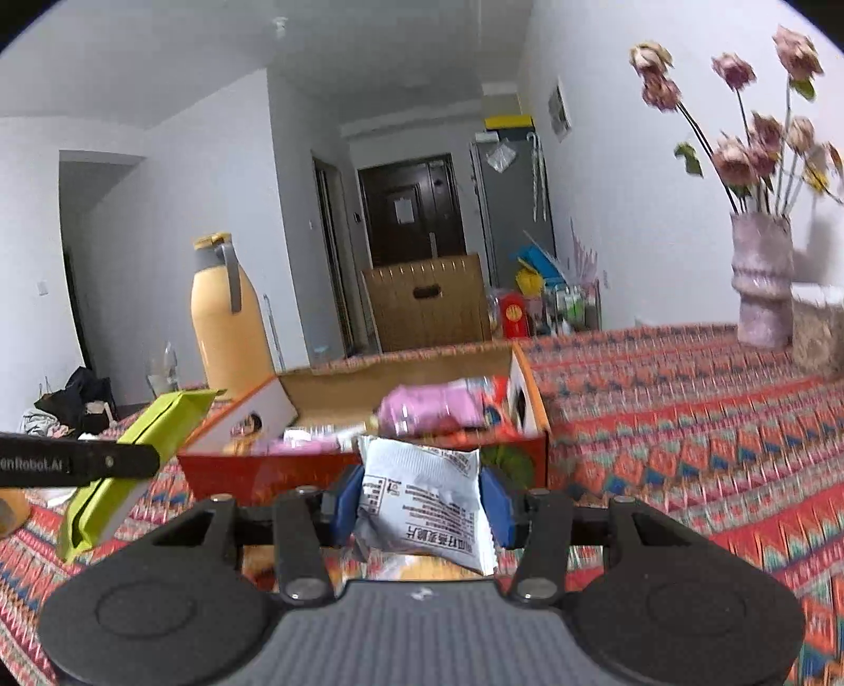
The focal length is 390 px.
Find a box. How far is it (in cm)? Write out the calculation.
Position in the image: (429, 303)
Endpoints: (372, 311), (485, 296)
Apparent size = √((485 - 372)² + (311 - 296)²) = 114 px
Actual size ≈ 36.6 cm
Distance from the camera = focal length · actual size / apparent size = 390 · 36.6 / 114 = 125.2 cm
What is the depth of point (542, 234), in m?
2.81
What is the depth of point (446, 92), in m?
3.29
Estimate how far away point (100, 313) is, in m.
2.95
